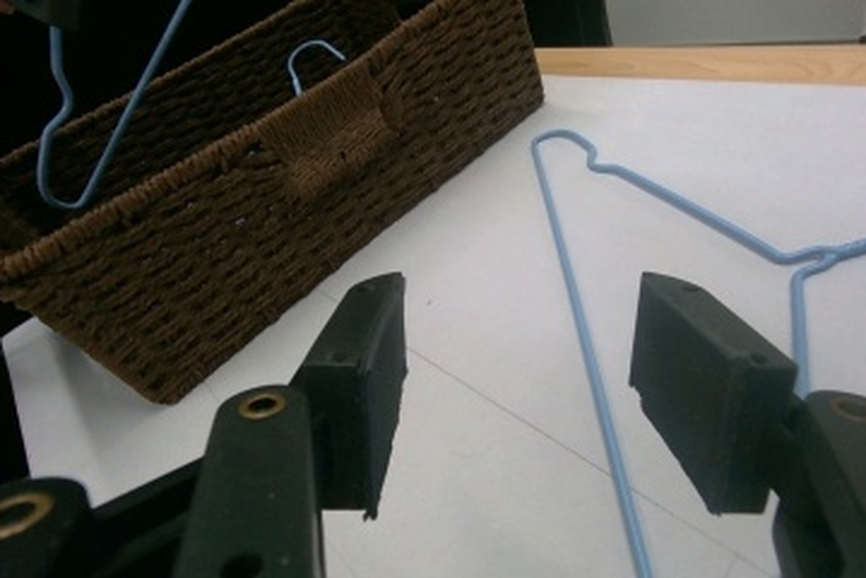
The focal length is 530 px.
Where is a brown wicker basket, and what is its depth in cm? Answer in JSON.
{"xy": [258, 179], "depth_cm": 30.6}
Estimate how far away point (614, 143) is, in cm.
36.7
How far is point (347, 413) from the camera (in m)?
0.074
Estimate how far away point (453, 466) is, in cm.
22.8
